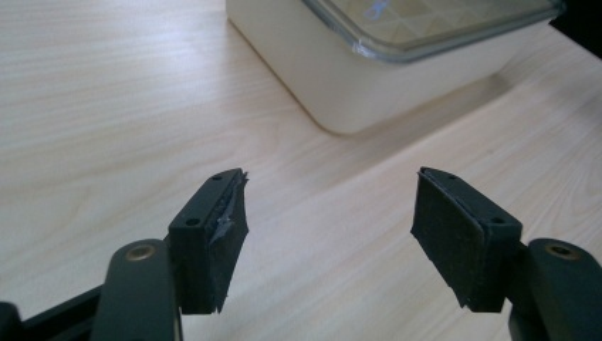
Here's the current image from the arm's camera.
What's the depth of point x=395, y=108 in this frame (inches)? 9.9 inches
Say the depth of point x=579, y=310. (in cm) 5.0 centimetres
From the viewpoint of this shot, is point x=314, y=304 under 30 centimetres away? yes
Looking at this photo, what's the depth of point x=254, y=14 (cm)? 24.9 centimetres
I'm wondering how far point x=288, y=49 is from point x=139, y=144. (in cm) 12.4 centimetres
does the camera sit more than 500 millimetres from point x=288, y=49 no
